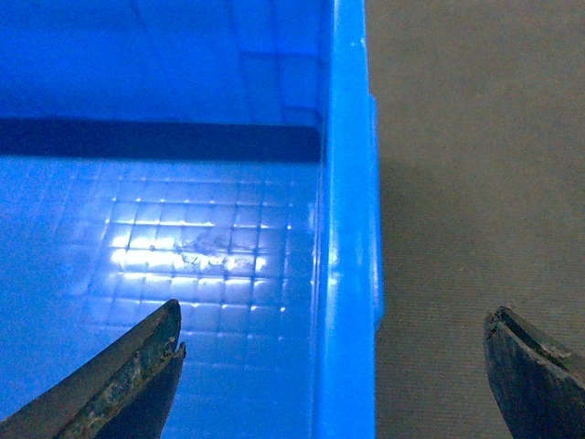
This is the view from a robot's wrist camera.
how far apart the surface at (428, 305) and the surface at (425, 257)
A. 2.3 centimetres
B. 11.3 centimetres
C. 3.9 centimetres
D. 6.6 centimetres
C
Hey, which is nearer the camera, the surface at (425, 257) or the surface at (497, 327)?
A. the surface at (497, 327)
B. the surface at (425, 257)
A
what depth is the surface at (492, 117) at
A. 23.9 centimetres
B. 36.3 centimetres
C. 15.7 centimetres
D. 55.2 centimetres
B
What distance is the surface at (428, 305) from the camera at?
A. 43.6 centimetres
B. 27.2 centimetres
B
